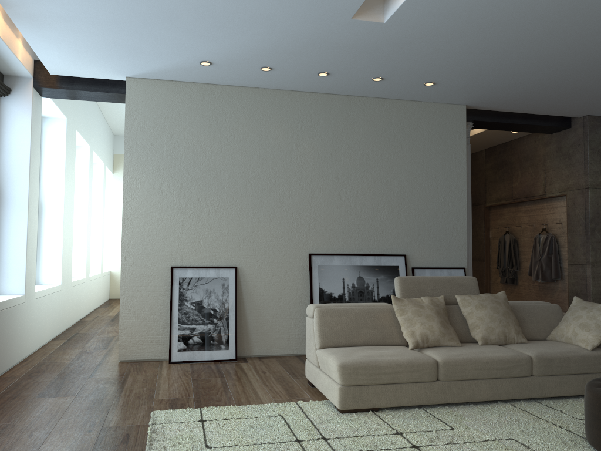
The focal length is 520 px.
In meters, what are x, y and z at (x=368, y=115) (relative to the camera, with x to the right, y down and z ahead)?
(0.80, -1.30, 6.16)

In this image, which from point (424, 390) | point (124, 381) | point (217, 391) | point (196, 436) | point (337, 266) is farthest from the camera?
point (337, 266)

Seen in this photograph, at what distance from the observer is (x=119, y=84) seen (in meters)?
5.79

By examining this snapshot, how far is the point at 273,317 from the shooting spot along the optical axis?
5773 mm

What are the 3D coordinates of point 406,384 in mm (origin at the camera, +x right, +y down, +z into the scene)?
(764, 1149, 3754)

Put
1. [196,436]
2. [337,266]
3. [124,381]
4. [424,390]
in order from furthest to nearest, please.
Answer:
[337,266] > [124,381] > [424,390] > [196,436]

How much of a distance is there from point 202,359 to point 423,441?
288 cm

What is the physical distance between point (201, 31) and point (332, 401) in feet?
10.4

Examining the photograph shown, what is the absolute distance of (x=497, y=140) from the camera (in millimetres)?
8418

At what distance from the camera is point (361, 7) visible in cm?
415

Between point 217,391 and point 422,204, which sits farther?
point 422,204

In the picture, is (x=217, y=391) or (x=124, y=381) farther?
(x=124, y=381)

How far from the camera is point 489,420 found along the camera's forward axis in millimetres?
3529

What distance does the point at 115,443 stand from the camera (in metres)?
3.11

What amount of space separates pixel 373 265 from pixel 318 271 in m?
0.67

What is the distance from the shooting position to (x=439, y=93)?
5997 mm

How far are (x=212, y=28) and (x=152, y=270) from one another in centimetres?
256

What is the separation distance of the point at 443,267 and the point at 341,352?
2.73 meters

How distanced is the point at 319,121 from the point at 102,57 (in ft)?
7.84

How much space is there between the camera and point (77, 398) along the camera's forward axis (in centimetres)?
404

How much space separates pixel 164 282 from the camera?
18.1 ft

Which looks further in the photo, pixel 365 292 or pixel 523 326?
pixel 365 292

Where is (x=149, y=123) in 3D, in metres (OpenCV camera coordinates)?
(-1.61, -1.09, 5.57)
